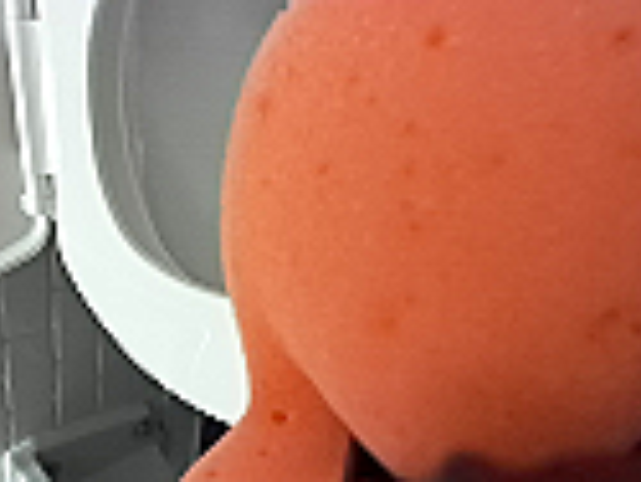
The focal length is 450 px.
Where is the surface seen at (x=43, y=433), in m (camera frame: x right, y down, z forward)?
(-0.549, 0.382, 0.880)

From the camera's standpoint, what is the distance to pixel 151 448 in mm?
1060

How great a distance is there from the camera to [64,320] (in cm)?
82.4

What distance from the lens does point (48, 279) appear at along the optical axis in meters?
0.775

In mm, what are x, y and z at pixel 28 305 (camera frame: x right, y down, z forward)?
(-502, 110, 766)

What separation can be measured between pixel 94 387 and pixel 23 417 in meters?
0.131

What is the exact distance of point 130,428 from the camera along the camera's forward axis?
995mm

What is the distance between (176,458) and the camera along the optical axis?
1156 millimetres

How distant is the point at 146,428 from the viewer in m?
1.030

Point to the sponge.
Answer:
(479, 233)

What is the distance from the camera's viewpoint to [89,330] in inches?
34.28

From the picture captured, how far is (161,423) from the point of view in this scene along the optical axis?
1077mm
